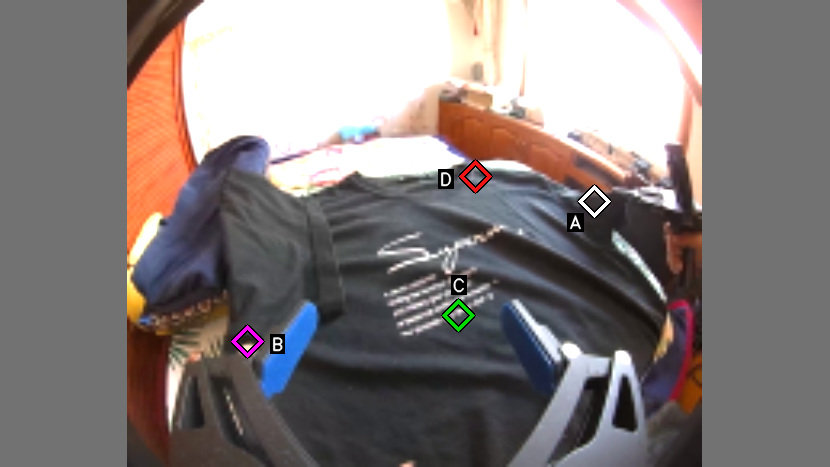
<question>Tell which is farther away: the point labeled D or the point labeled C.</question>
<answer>point labeled D</answer>
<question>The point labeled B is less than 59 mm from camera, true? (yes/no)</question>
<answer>no</answer>
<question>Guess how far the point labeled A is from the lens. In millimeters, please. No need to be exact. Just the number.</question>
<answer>283</answer>
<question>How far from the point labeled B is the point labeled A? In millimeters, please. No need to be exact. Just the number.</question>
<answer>487</answer>
